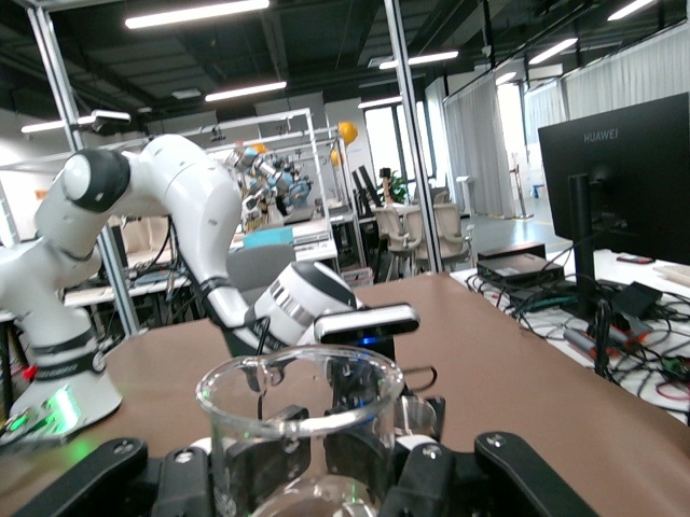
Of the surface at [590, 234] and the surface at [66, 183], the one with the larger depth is the surface at [590, 234].
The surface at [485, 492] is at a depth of 9.7 centimetres.
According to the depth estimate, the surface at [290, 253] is 248.9 centimetres from the camera.
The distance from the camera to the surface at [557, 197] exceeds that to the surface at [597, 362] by 39.3 centimetres.
